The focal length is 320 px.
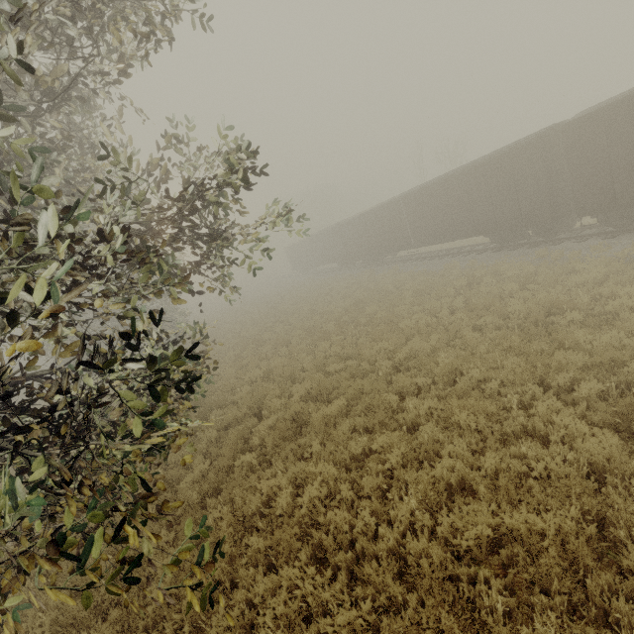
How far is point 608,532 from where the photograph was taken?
372 cm

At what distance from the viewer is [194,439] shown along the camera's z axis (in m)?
9.95

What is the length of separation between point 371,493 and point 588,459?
3287 millimetres

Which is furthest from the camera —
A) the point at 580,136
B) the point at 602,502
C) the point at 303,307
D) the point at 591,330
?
the point at 303,307

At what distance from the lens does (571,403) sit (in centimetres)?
583

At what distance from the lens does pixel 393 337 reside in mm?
11156

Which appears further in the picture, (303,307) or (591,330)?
(303,307)

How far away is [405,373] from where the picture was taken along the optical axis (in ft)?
28.6

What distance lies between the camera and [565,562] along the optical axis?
3578mm

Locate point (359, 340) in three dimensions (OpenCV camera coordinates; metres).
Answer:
(1.70, 0.94, 12.82)

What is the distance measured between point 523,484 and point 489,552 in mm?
1285

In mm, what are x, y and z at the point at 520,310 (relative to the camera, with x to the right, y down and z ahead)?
(6437, -204, 10023)

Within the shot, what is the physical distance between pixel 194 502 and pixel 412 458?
468cm

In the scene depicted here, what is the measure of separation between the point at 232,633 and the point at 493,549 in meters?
3.60

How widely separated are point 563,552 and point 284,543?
3681mm

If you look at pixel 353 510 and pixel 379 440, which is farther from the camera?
pixel 379 440

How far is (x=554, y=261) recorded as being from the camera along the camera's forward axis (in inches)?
526

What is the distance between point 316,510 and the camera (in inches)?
222

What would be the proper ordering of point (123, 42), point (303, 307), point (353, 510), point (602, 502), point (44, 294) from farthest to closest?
1. point (303, 307)
2. point (123, 42)
3. point (353, 510)
4. point (602, 502)
5. point (44, 294)

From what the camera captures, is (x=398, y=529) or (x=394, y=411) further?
(x=394, y=411)

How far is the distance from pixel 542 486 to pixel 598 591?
1646mm

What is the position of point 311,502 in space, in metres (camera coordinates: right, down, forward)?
(-0.10, 3.29, 5.62)
